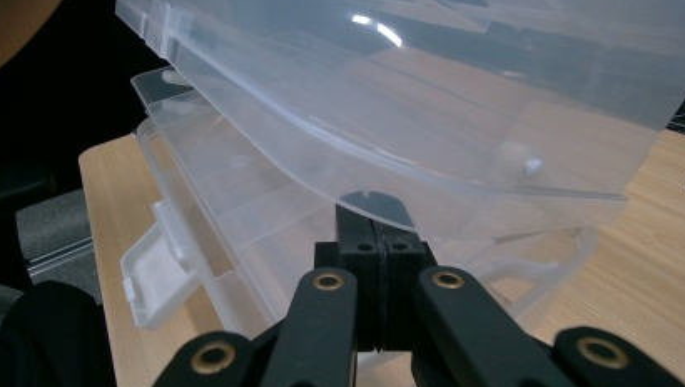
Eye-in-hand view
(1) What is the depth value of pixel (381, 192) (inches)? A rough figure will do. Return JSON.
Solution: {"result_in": 4}
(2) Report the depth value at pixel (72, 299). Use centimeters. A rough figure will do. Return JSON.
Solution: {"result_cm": 34}
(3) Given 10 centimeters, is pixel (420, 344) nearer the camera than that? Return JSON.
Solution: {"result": true}
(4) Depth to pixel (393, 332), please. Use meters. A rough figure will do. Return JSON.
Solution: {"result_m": 0.08}
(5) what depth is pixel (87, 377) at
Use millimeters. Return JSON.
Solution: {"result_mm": 264}
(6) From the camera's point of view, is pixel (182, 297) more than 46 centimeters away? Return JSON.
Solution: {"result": false}
